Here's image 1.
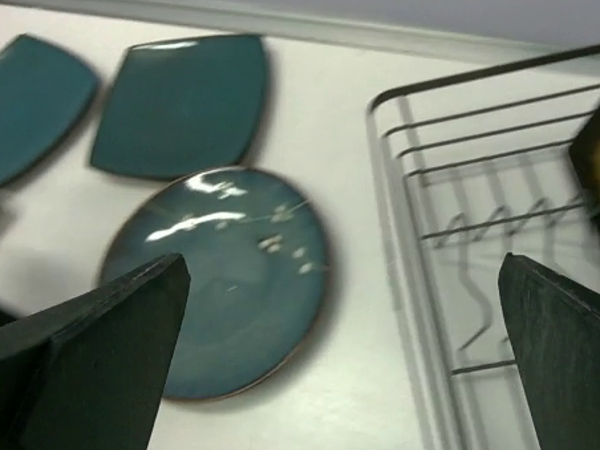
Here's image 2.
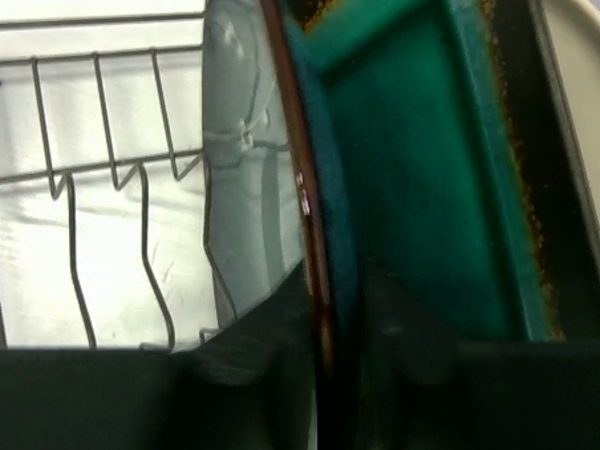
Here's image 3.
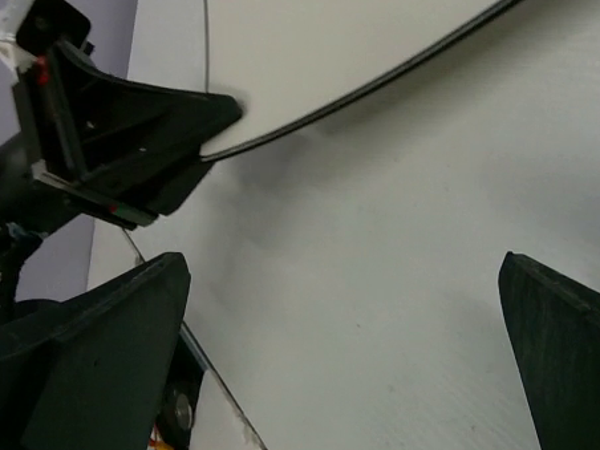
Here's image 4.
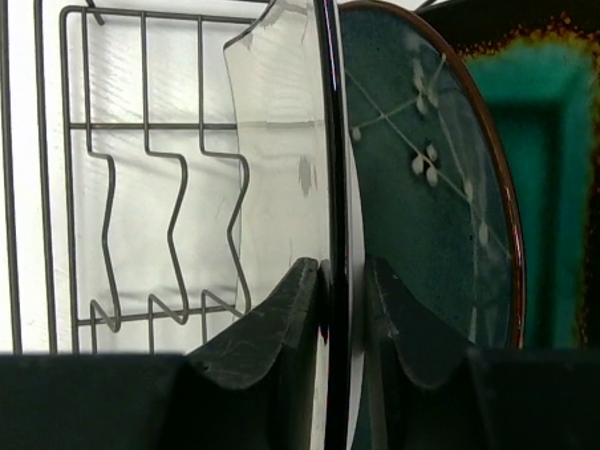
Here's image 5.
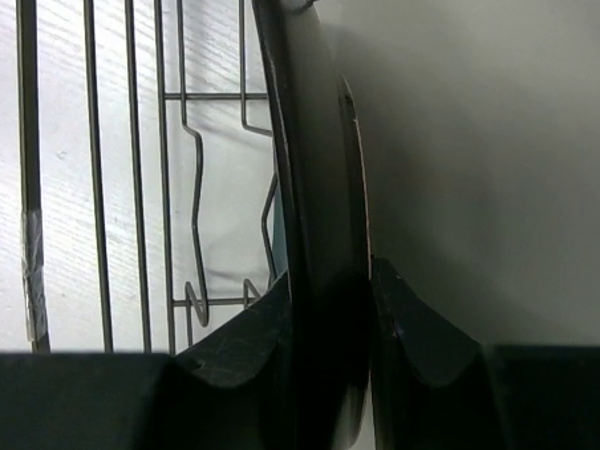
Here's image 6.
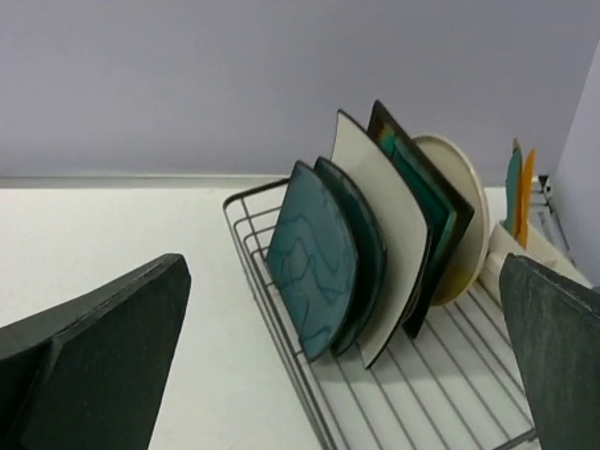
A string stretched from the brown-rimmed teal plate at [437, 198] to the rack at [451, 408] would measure 24.5 centimeters.
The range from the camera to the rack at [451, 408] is 56.8 centimeters.
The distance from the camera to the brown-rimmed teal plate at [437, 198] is 47.6 centimeters.
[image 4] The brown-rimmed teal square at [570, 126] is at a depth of 17.0 centimeters.
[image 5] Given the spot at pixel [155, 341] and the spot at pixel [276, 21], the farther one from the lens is the spot at pixel [155, 341].
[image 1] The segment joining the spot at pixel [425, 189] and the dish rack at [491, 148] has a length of 7.3 centimeters.
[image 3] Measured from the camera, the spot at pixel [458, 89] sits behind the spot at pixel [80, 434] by 11.9 centimeters.
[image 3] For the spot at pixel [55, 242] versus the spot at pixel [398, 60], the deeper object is the spot at pixel [55, 242].
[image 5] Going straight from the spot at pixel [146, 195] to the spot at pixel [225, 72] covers 8.1 centimeters.
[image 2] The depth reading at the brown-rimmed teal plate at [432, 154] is 17.1 centimeters.
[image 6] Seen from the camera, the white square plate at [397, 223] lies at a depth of 50.7 centimeters.
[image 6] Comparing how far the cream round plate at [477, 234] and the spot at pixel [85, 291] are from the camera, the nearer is the cream round plate at [477, 234].
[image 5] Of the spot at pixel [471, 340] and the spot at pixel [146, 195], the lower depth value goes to the spot at pixel [471, 340].
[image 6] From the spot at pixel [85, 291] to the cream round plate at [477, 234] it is 51.6 centimeters.
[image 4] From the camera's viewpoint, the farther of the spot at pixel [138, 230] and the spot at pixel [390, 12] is the spot at pixel [138, 230].
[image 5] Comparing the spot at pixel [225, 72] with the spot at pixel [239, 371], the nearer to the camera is the spot at pixel [239, 371].
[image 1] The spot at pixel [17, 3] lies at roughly 74.9 centimeters from the camera.
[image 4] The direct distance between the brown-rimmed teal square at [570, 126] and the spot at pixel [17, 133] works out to 28.2 centimeters.
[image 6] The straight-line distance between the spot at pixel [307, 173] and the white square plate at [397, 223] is 11.1 centimeters.
